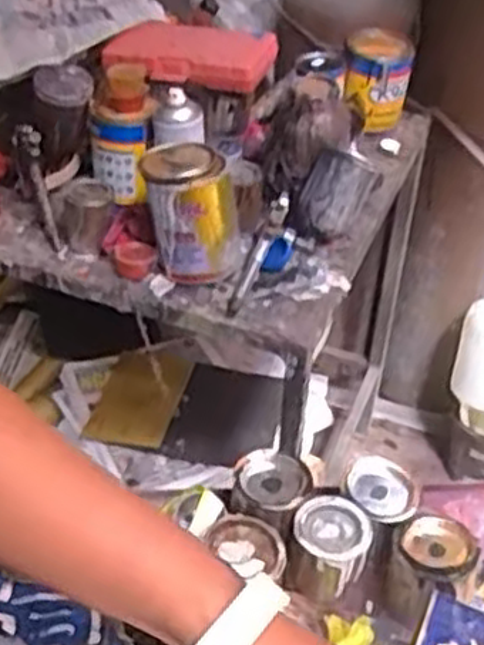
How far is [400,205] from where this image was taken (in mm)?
1671

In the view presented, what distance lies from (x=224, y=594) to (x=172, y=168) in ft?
2.29

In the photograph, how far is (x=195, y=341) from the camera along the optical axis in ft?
5.40

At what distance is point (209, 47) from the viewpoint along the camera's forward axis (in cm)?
120.6

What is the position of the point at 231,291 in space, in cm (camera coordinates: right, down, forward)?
(-1.5, -3.9, 110.3)

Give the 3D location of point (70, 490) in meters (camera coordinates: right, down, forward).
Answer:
(-0.083, 0.080, 0.429)

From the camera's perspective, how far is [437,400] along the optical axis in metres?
1.90

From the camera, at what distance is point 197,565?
0.44 meters

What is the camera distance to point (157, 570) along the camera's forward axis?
1.421 feet

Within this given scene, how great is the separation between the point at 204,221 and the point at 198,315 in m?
0.11

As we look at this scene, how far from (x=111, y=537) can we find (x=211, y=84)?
0.88 meters

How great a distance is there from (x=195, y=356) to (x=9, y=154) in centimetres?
53.7

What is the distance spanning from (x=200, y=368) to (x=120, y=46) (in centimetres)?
61.7

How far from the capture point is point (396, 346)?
189.9 cm

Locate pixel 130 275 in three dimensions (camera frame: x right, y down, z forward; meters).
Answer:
(-0.141, -0.059, 1.119)

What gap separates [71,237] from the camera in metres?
1.21

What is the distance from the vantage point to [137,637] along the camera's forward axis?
62.7 centimetres

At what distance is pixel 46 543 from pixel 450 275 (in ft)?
4.67
